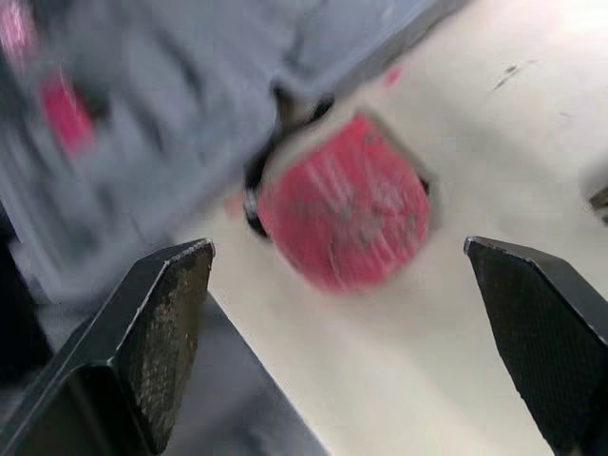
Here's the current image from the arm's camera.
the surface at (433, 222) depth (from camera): 5.5 inches
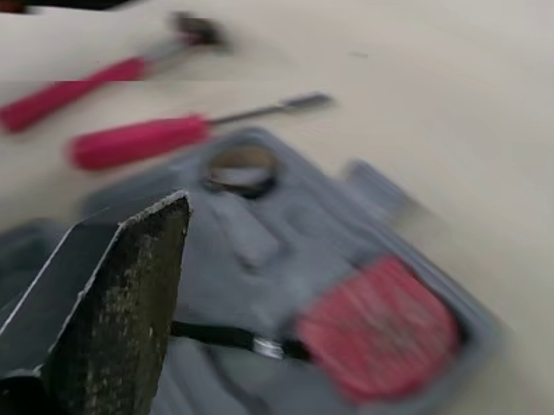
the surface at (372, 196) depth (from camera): 11.3 inches
